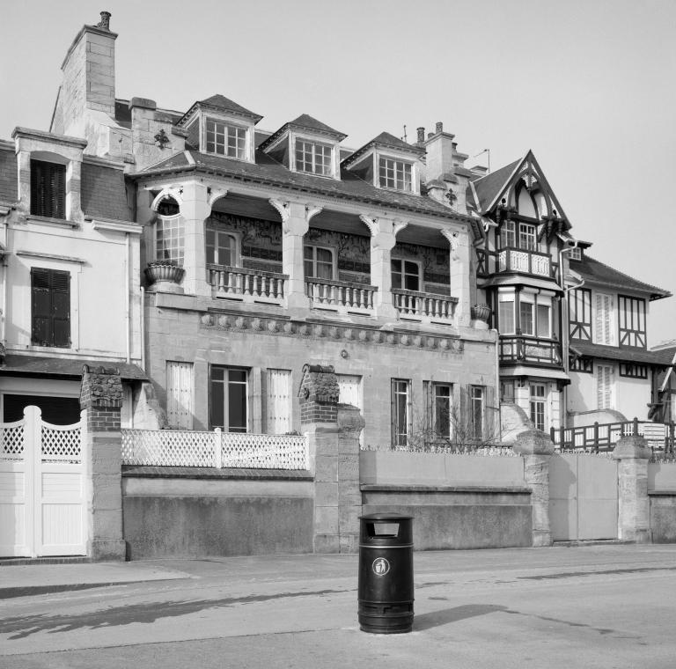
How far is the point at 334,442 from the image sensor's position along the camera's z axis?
64.2 feet

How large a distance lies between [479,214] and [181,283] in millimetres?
11342

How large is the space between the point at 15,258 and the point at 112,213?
2668 millimetres

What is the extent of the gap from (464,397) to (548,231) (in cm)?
776

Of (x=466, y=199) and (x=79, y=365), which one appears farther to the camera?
(x=466, y=199)

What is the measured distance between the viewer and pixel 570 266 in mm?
36969

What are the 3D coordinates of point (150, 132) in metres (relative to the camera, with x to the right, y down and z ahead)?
(-4.79, -5.15, 26.91)

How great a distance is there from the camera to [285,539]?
18938mm

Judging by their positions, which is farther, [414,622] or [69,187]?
[69,187]

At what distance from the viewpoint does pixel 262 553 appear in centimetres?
1862

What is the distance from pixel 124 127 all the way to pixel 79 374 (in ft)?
24.1

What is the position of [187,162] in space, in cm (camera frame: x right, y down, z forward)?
(-375, -430, 2638)

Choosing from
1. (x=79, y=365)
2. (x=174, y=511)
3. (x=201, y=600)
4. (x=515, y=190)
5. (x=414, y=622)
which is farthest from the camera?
(x=515, y=190)

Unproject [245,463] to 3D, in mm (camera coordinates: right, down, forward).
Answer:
(-1657, 2301, 18828)

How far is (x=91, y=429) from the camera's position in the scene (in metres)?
17.0

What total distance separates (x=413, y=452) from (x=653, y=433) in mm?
13763

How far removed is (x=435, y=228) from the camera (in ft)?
98.9

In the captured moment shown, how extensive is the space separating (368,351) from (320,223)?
417 centimetres

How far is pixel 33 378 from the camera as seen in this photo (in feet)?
77.0

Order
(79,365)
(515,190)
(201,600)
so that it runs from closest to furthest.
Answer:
1. (201,600)
2. (79,365)
3. (515,190)

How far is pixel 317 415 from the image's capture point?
1942cm

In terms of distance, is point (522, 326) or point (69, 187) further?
point (522, 326)

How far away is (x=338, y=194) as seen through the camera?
1111 inches
